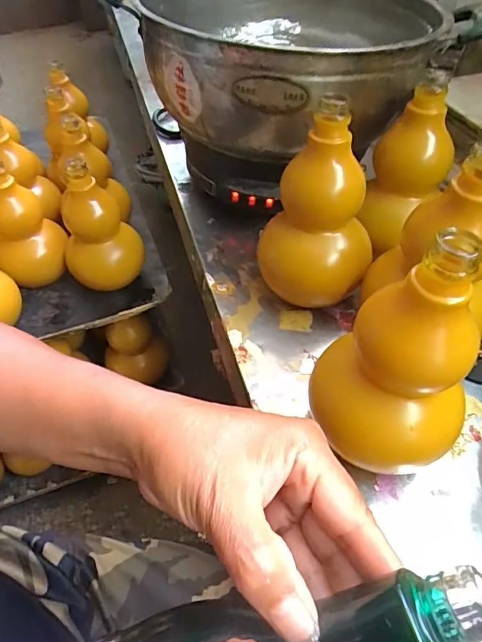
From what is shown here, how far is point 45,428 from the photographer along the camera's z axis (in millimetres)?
242

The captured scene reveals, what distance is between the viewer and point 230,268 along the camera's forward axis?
0.480 meters

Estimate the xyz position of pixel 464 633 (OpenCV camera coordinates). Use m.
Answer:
(0.070, 0.098, 0.146)

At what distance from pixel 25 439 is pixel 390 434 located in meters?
0.219

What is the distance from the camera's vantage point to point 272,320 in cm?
43.0

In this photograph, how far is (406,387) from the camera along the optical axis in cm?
27.6

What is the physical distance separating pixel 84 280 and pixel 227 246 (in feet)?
0.740

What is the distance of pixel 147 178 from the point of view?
1287 millimetres

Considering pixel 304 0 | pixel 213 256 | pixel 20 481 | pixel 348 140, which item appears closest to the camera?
pixel 348 140

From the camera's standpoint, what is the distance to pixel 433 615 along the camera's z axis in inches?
5.94

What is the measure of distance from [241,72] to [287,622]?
1.276ft

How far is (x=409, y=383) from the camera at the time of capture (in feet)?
0.897

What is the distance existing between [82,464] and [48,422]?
2.9cm

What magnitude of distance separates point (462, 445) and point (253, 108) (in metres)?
0.332

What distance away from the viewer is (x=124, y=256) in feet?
2.000

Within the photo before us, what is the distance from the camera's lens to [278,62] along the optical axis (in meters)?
0.371

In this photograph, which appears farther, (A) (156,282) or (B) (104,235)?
(A) (156,282)

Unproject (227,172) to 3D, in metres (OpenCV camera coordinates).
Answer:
(-0.016, -0.163, 0.505)

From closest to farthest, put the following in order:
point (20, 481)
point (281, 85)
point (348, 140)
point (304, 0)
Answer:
point (348, 140) < point (281, 85) < point (304, 0) < point (20, 481)

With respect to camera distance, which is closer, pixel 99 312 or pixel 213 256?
pixel 213 256

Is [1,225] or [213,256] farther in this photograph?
[1,225]

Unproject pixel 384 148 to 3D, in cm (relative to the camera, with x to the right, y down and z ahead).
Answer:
(13.0, -15.6, 41.9)

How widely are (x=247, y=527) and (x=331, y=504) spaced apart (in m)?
0.039
